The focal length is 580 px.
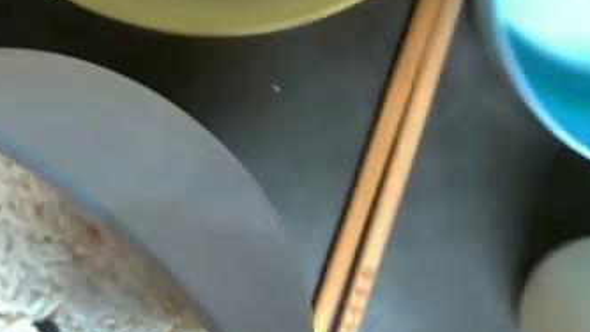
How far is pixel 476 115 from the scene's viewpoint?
199 mm

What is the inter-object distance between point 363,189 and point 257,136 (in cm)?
4.1

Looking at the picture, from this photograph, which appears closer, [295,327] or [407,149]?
[295,327]

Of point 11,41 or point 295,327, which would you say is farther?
point 11,41

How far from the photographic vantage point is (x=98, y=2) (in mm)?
170

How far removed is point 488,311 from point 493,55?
0.10 meters

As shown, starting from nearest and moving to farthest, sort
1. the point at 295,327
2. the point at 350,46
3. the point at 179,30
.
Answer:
the point at 295,327
the point at 179,30
the point at 350,46

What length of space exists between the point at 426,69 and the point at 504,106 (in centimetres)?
3.2

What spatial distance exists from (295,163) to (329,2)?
0.187 ft

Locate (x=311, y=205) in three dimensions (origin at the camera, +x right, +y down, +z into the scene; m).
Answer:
(0.006, 0.014, 0.204)

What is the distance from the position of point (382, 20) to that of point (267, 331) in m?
0.14

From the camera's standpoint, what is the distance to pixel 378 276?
0.694ft

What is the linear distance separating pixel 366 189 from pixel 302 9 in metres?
0.07

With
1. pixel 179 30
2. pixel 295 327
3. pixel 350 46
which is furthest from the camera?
pixel 350 46

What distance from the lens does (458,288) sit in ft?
0.70

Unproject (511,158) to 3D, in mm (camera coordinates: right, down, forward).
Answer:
(77, -3, 203)

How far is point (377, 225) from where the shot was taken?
0.20 metres

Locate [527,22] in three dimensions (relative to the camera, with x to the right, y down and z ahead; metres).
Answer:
(0.078, -0.048, 0.191)

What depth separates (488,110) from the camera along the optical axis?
199 mm

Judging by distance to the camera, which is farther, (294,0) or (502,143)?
(502,143)

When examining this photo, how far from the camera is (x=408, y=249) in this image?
21.0 cm

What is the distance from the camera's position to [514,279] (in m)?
0.21

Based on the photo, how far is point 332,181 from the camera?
0.20m
